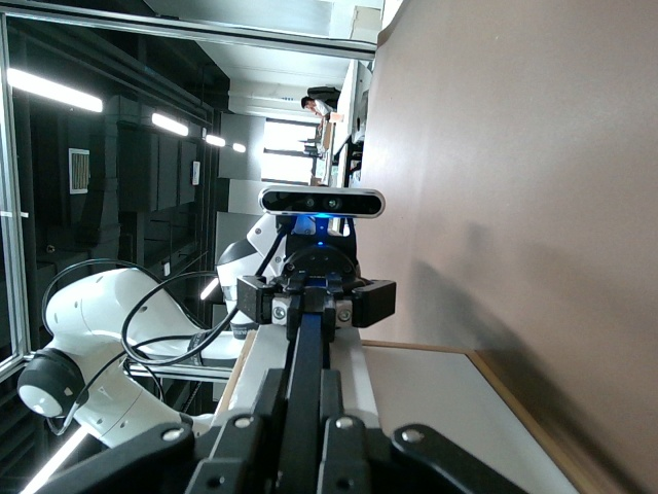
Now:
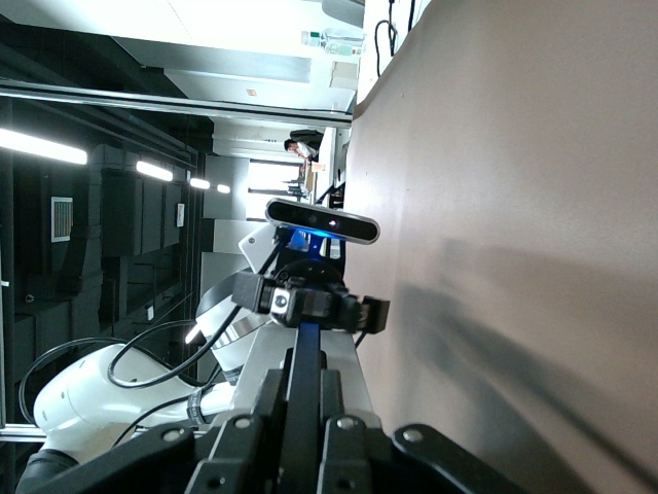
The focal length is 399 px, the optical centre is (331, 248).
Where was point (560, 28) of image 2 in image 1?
out of view
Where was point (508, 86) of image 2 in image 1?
out of view
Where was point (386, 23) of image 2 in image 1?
out of view
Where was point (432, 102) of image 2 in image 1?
out of view
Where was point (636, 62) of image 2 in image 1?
out of view
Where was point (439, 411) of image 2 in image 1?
[468, 297]
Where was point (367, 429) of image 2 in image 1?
on the gripper
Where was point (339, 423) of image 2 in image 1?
on the gripper
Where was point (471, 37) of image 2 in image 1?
out of view
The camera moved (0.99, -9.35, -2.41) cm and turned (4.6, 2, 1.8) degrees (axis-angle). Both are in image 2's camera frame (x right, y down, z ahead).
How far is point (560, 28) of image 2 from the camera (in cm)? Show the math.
Match in image 1: out of view, so can't triangulate
Estimated depth ≈ 25.6 cm
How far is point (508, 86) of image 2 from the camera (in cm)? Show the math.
Match in image 1: out of view, so can't triangulate
Estimated depth ≈ 31.6 cm
